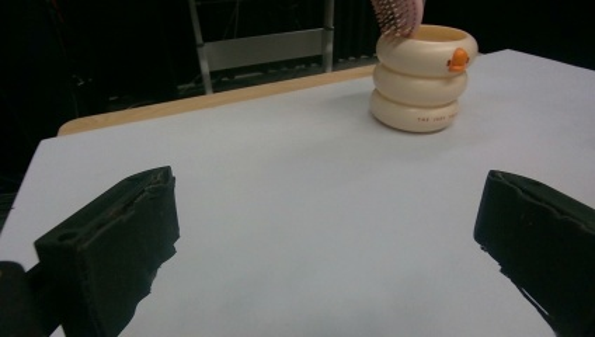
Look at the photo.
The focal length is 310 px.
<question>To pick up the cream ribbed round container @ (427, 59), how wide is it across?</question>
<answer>~9.9 cm</answer>
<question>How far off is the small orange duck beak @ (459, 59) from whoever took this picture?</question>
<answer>~29.2 cm</answer>
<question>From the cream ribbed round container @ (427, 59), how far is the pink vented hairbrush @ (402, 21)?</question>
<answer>~4.4 cm</answer>
